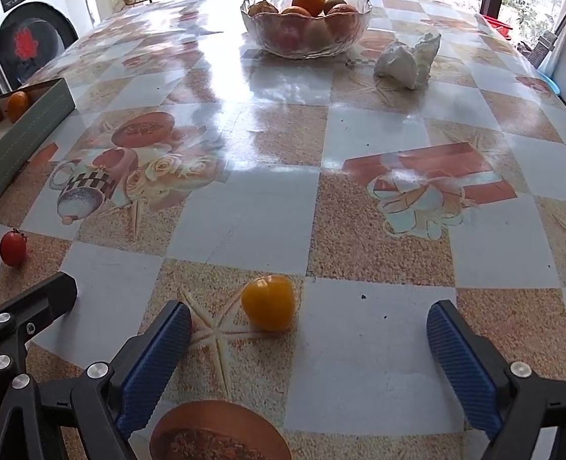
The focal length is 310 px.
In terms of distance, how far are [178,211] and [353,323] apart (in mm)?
100

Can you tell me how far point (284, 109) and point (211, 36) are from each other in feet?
0.650

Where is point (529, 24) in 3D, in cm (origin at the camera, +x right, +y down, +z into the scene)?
(150.5, -128.5, 113.6)

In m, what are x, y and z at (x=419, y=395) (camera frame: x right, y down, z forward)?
(0.049, 0.061, 0.094)

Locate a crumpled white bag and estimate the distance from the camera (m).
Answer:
(410, 59), 0.183 m

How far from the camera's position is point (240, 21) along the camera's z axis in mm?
331

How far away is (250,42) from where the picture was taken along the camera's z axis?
0.920 feet

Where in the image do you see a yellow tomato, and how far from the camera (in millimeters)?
(268, 302), 105 millimeters

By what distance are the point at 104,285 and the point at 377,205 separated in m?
0.138

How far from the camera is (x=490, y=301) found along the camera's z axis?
0.111 m

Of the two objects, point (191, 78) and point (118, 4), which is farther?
point (118, 4)

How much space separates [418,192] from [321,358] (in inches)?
3.78

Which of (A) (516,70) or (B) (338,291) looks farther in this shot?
(A) (516,70)

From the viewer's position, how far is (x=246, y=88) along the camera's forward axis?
21.9 cm

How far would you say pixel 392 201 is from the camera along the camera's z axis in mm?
146

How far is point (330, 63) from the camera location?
9.37 inches

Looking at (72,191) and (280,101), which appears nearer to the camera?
(72,191)

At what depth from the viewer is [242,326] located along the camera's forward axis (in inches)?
4.58

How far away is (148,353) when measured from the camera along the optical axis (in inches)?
3.23

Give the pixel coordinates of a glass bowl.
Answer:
(306, 23)
